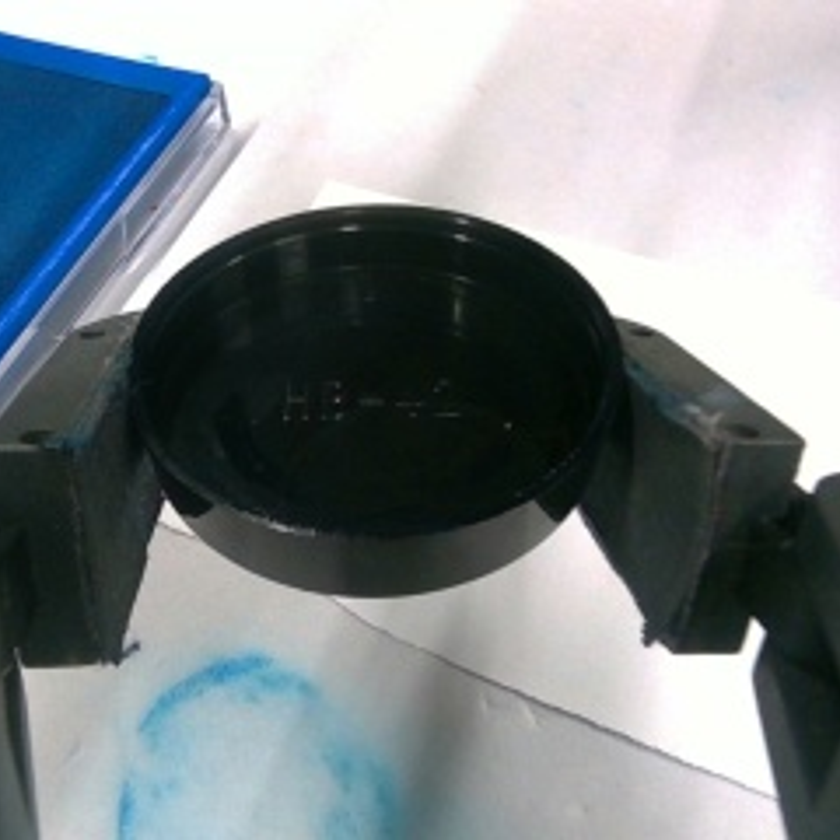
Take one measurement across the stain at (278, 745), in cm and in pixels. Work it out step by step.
Physical size ≈ 4.0 cm
Opposite edges: (134, 745), (369, 745)
Apparent size = 369 - 134 = 235 px
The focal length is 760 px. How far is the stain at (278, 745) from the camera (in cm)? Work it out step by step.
Distance = focal length · physical size / apparent size = 760 · 4.0 / 235 = 12.9 cm
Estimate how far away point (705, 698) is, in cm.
12.5
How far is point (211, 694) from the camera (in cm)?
13.3
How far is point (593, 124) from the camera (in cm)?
20.0
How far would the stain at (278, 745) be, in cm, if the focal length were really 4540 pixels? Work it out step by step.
Distance = focal length · physical size / apparent size = 4540 · 4.0 / 235 = 77.3 cm
